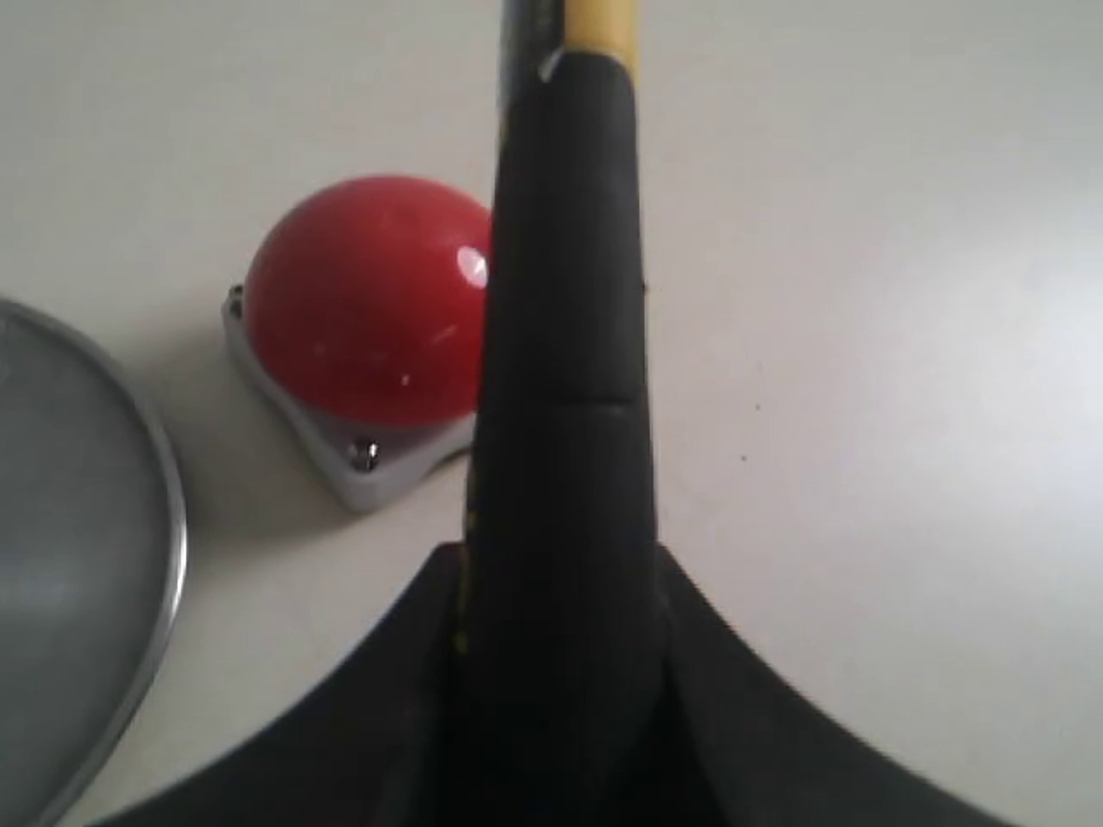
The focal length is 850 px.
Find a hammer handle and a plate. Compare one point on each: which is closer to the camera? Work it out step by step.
Hammer handle: pixel (560, 345), depth ≈ 8.6 cm
Plate: pixel (166, 519), depth ≈ 24.2 cm
Depths: 8.6 < 24.2
Answer: hammer handle
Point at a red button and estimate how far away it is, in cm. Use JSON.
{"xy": [366, 293], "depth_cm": 22.1}
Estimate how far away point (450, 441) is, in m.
0.256
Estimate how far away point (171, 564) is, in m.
0.235
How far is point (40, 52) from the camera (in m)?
0.367
